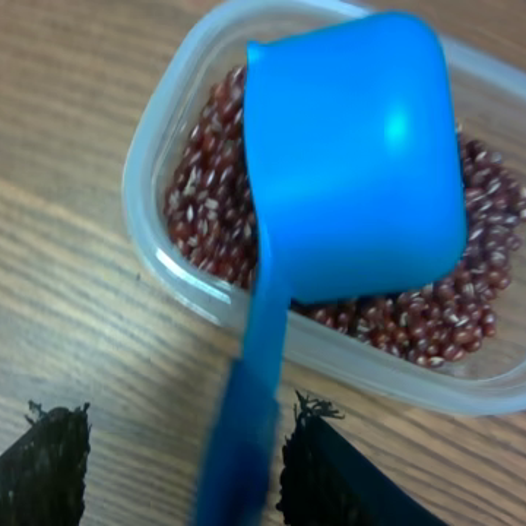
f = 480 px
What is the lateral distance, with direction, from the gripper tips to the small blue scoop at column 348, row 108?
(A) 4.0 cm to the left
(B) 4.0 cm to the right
B
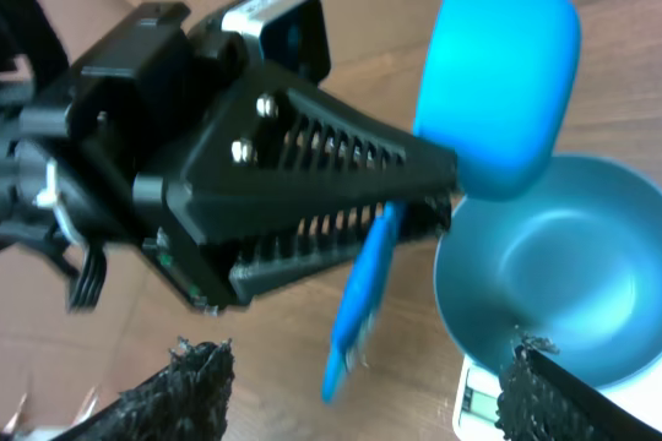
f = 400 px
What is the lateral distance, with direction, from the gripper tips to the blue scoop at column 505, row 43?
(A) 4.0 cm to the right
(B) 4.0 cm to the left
A
